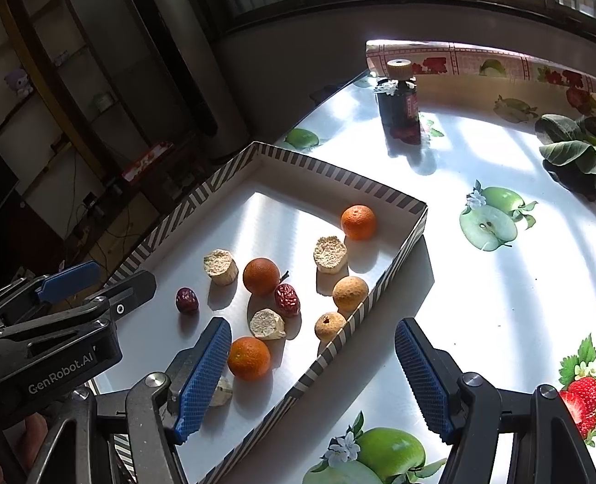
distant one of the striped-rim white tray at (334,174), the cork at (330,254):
The striped-rim white tray.
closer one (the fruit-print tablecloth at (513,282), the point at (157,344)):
The fruit-print tablecloth at (513,282).
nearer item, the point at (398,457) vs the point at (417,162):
The point at (398,457).
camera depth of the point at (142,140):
157cm.
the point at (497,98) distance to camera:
34cm.
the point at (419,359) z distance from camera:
9cm.
